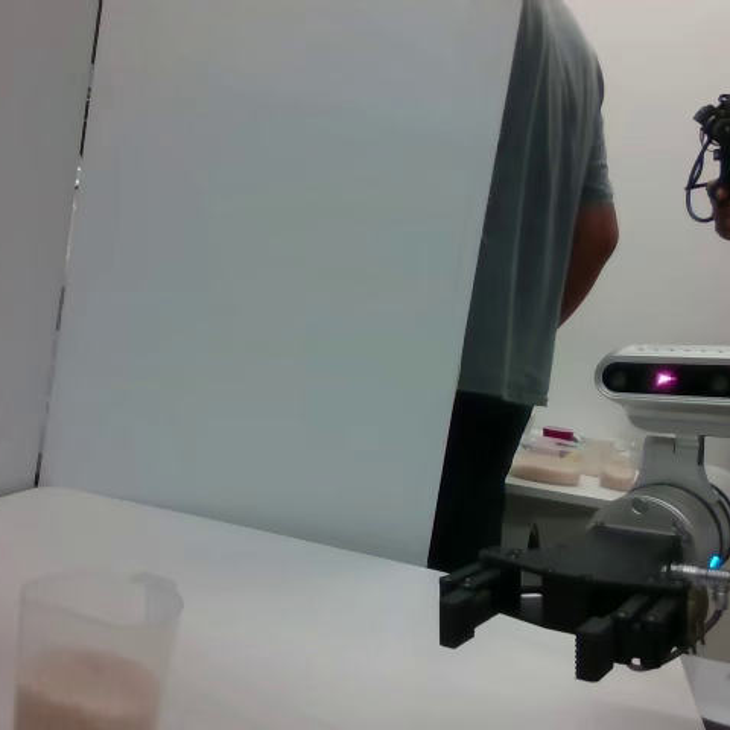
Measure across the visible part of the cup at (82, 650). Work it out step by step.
True size ≈ 6.0 cm
Endpoints: (19, 650), (172, 650)
Size in pixels = 172 - 19 = 153 px
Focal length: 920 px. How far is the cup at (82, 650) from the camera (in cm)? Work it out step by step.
Depth = focal length × true size / size in pixels = 920 × 6.0 / 153 = 36.1 cm
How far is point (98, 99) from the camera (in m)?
0.903
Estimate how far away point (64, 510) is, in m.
0.855
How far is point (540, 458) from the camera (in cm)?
181.7
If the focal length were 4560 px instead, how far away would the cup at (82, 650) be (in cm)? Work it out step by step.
Depth = focal length × true size / size in pixels = 4560 × 6.0 / 153 = 178.8 cm
